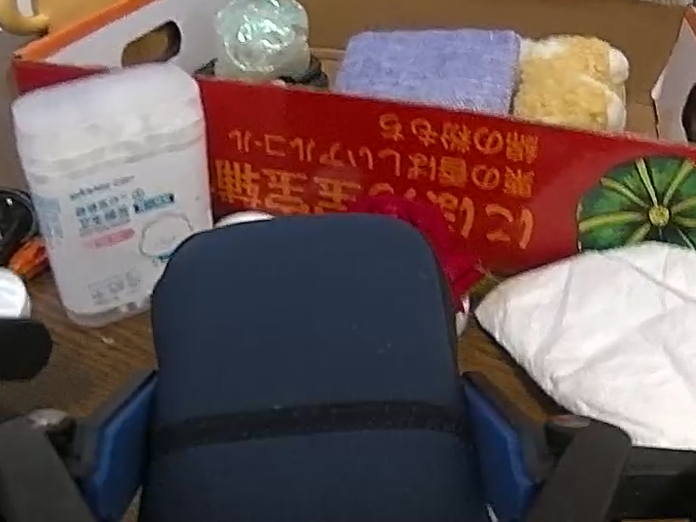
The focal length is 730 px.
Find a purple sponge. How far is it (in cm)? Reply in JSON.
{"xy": [431, 67], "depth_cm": 36.9}
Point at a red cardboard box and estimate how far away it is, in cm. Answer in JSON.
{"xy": [504, 174], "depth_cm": 26.1}
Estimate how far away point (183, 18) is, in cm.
45.1
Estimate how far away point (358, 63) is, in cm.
38.8
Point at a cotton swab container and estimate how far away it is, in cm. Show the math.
Location: (115, 174)
Edge pixels: (38, 215), (207, 170)
Size in the image = sqrt((207 - 38)^2 + (215 - 170)^2) = 175 px
Actual size ≈ 6.2 cm
Depth = focal length * actual size / size in the image = 730 * 6.2 / 175 = 25.9 cm
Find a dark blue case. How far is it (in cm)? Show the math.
Location: (310, 369)
Edge pixels: (153, 406), (465, 397)
Size in the image = sqrt((465 - 153)^2 + (406 - 397)^2) = 312 px
Actual size ≈ 5.2 cm
Depth = focal length * actual size / size in the image = 730 * 5.2 / 312 = 12.2 cm
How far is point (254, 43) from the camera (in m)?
0.405
